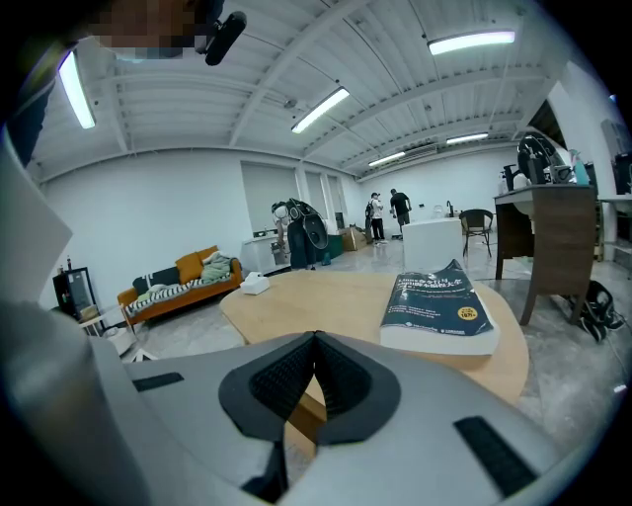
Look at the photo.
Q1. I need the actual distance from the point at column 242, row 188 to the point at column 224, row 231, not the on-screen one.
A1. about 0.94m

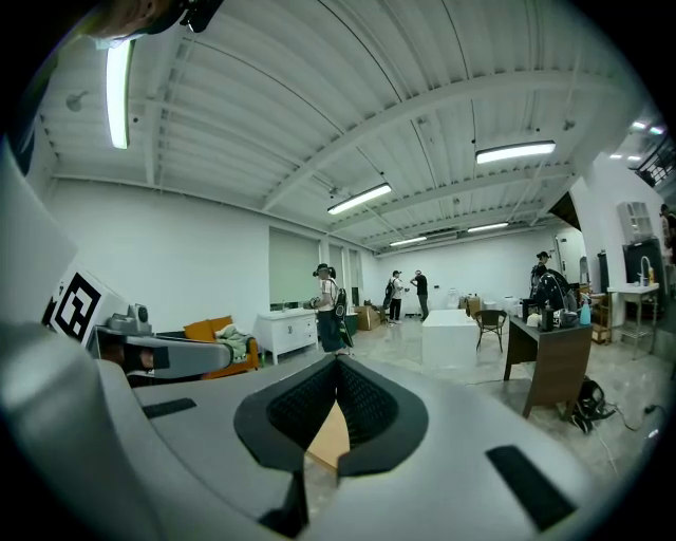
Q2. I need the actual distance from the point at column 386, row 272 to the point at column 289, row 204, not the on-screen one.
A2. about 4.16m

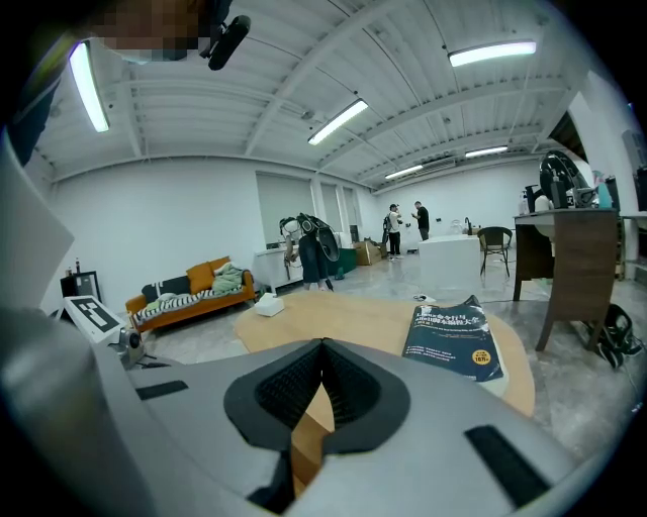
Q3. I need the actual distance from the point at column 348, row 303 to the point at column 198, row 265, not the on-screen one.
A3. about 2.36m

